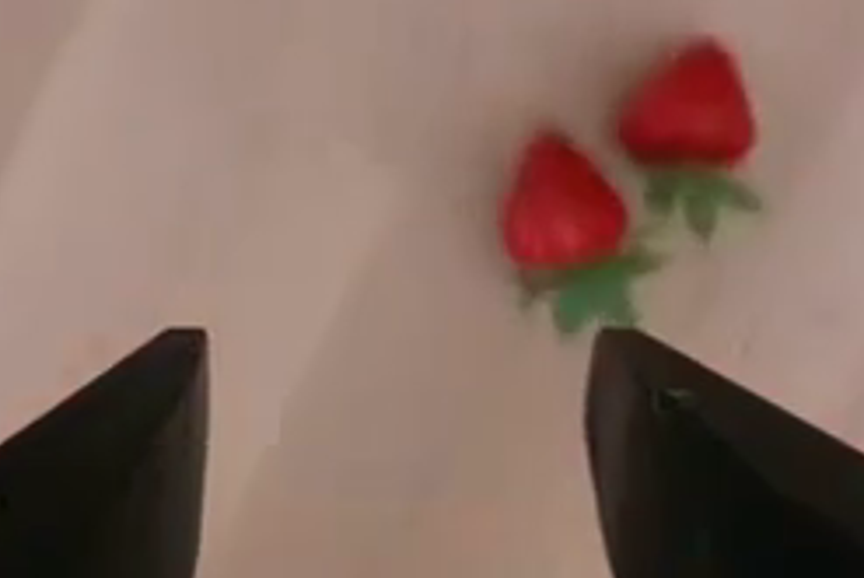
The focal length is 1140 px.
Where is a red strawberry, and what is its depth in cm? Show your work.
Pixel: (687, 110)
Opposite edges: (624, 103), (750, 103)
Span in pixels = 750 - 624 = 126 px
True span: about 2.9 cm
Depth = focal length * true span / span in pixels = 1140 * 2.9 / 126 = 26.2 cm
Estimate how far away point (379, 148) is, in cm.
29.2
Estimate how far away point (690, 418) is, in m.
0.084
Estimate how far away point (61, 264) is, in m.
0.293
